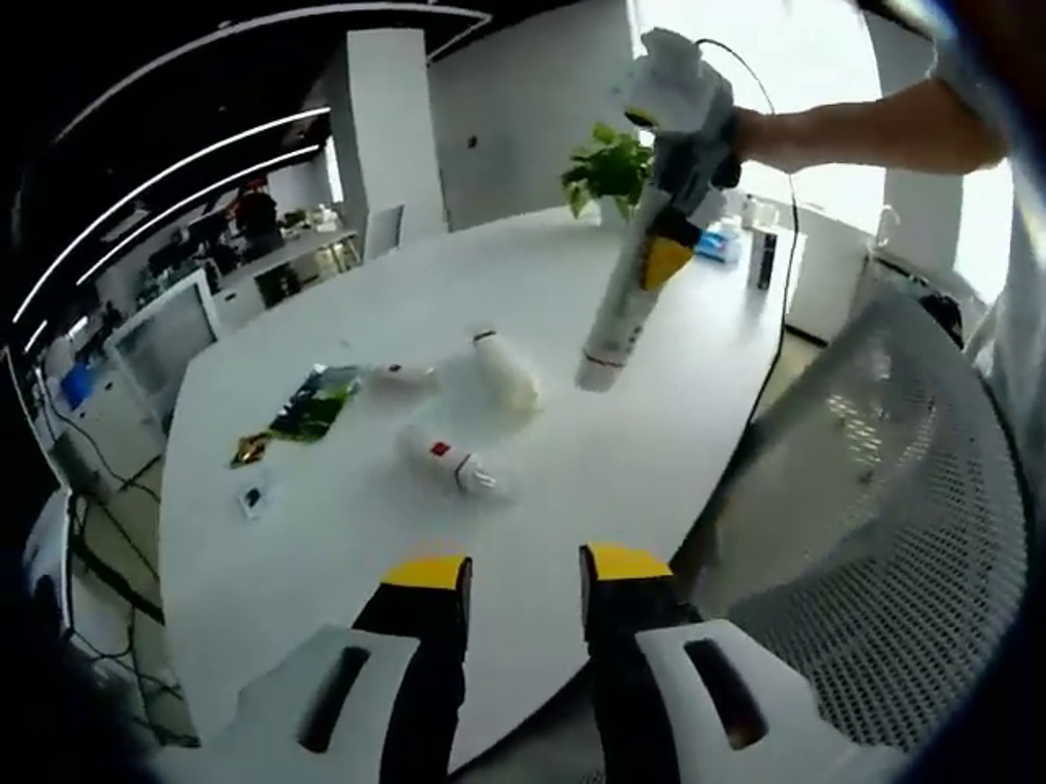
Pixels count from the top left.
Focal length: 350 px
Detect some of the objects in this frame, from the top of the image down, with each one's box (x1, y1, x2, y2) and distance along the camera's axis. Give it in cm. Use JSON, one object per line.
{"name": "green potted plant", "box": [561, 122, 652, 224], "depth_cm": 87.8}
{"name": "gray mesh chair", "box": [363, 204, 405, 261], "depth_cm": 162.8}

